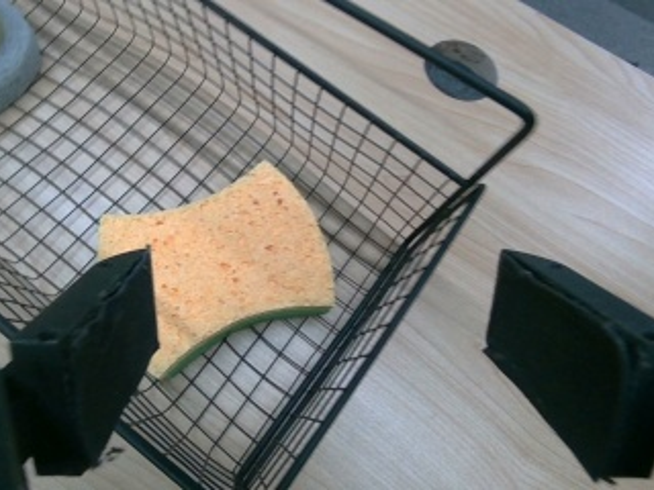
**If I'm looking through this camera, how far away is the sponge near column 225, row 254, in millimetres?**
Around 198 millimetres.

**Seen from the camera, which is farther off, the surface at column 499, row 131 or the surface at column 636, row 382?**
The surface at column 499, row 131 is the more distant one.

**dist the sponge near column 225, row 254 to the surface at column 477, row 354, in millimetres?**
Around 135 millimetres, point to point.

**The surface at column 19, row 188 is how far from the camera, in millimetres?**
Somewhere near 216 millimetres.

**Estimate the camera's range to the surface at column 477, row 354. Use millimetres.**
Looks like 231 millimetres.

